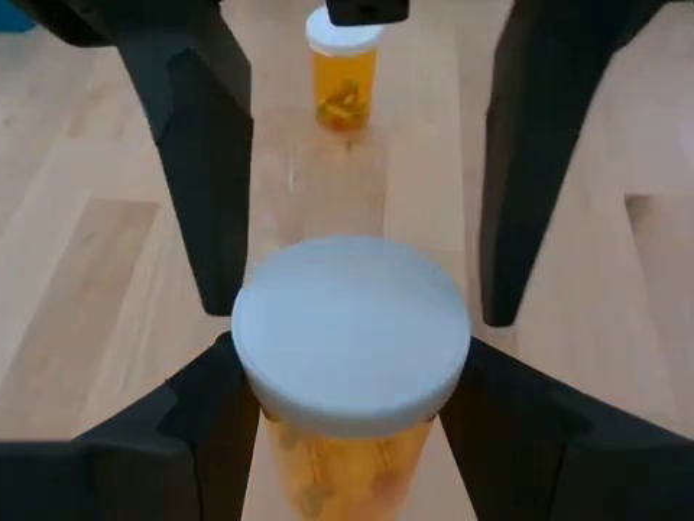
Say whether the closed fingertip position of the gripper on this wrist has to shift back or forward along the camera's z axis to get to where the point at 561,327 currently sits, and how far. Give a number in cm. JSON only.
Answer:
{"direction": "forward", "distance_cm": 13.8}

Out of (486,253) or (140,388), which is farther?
(140,388)

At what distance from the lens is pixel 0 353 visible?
0.764 ft

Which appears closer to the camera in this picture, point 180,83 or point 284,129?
point 180,83

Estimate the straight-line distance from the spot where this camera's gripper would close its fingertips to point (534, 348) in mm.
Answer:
163

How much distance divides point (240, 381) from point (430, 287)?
41 mm

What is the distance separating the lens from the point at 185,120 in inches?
3.51

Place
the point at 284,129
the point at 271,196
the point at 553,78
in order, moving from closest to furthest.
the point at 553,78, the point at 271,196, the point at 284,129

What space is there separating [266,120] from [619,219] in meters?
0.230

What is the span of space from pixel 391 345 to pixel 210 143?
52 mm

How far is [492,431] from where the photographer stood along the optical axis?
0.079 meters

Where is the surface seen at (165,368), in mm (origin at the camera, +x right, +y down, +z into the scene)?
(-93, 55, 231)

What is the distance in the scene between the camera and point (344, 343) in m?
0.083

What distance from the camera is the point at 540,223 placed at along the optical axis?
8.7 cm

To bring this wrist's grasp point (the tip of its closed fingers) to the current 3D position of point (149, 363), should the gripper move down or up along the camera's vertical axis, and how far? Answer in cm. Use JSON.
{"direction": "down", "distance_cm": 3.3}

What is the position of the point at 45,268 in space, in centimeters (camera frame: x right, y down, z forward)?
(-17.8, 0.5, 26.0)

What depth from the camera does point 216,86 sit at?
0.095 meters

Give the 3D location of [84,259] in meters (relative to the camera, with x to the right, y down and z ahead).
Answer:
(-0.155, 0.000, 0.263)

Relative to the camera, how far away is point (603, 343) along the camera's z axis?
9.58 inches

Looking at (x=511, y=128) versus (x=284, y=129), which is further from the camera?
(x=284, y=129)

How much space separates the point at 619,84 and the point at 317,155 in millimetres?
221

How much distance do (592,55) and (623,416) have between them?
0.188ft

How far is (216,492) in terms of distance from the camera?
0.224ft

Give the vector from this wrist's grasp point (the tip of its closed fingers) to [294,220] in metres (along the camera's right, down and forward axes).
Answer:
(-0.033, -0.044, 0.171)

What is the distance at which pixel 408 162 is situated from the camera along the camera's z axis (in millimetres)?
305

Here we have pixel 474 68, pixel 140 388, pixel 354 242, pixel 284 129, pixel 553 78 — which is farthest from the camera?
pixel 474 68

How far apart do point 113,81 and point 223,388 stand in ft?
1.166
